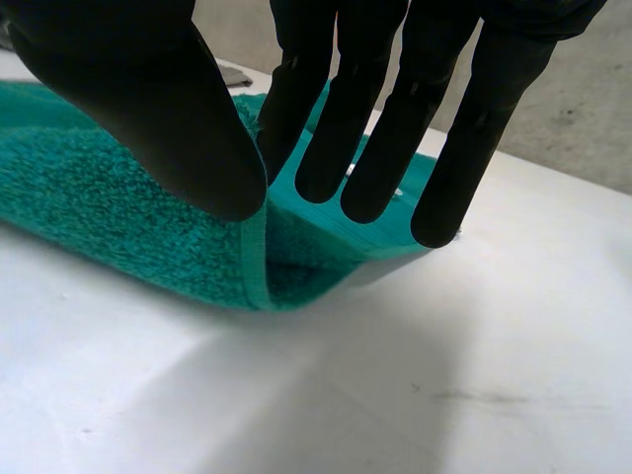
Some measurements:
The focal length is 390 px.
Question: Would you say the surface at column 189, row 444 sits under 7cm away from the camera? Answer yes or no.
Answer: no

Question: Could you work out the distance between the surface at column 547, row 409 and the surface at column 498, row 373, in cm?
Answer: 2.4

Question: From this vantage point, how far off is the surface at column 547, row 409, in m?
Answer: 0.178

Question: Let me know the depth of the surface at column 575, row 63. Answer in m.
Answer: 0.500

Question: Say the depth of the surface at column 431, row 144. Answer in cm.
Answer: 53.0

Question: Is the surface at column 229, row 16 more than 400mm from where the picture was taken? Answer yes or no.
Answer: yes

